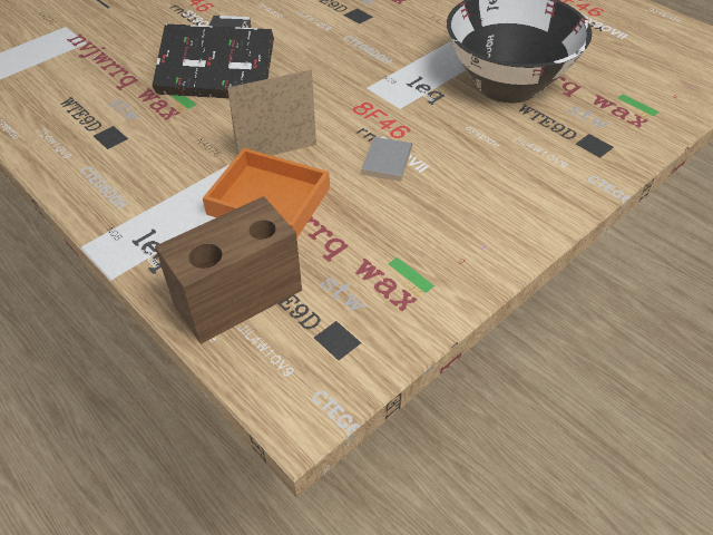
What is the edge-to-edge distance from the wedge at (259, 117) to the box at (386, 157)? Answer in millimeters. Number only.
57
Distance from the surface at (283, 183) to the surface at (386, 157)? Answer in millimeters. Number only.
106
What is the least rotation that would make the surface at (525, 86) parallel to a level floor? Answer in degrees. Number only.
60
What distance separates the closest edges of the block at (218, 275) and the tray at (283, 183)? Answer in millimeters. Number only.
22
